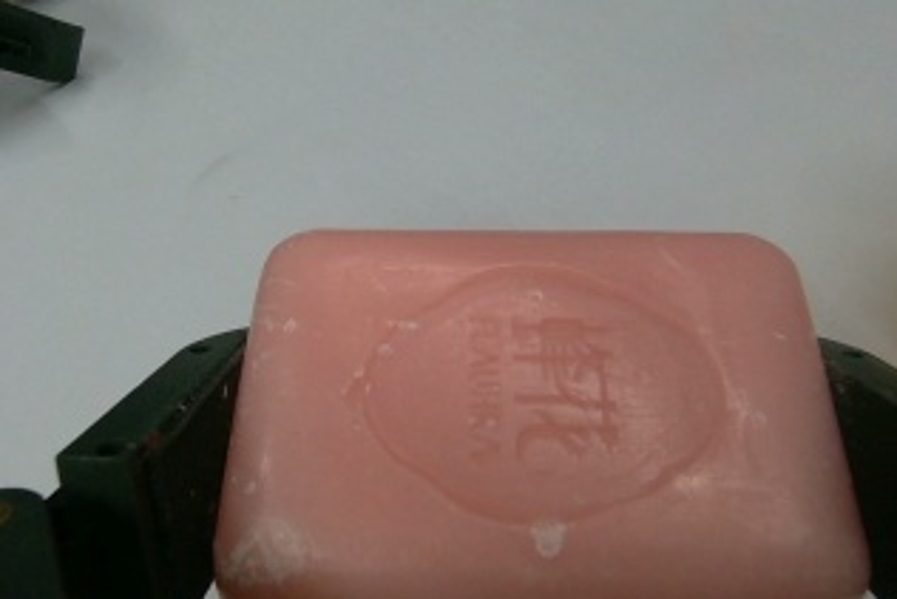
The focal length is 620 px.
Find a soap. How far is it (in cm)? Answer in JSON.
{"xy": [535, 452], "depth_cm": 7.1}
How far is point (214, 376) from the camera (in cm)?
8.1
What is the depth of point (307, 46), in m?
0.251
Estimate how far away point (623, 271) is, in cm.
8.1
